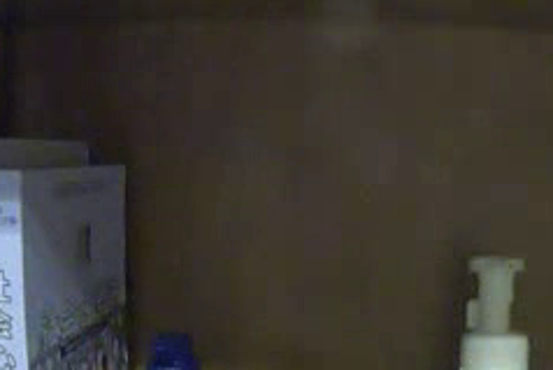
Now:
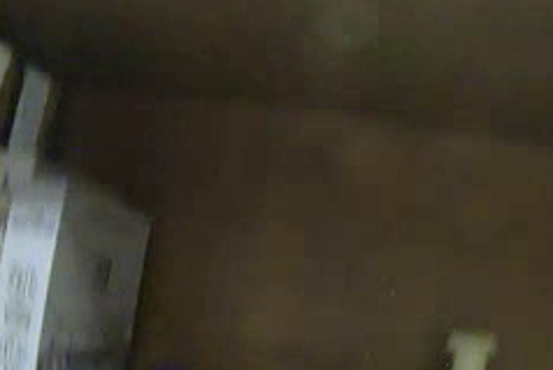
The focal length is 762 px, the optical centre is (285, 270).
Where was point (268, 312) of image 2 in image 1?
[269, 250]
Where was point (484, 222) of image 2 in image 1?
[489, 126]
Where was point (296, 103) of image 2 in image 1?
[262, 18]
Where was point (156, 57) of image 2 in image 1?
out of view
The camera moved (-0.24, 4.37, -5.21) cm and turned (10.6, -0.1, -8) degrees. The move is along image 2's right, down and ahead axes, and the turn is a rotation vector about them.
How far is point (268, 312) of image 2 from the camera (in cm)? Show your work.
In image 1: (269, 250)
Lens distortion: too large to triangulate
Estimated depth ≈ 57.8 cm
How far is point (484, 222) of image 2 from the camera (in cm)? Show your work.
In image 1: (489, 126)
Lens distortion: too large to triangulate
Estimated depth ≈ 56.7 cm
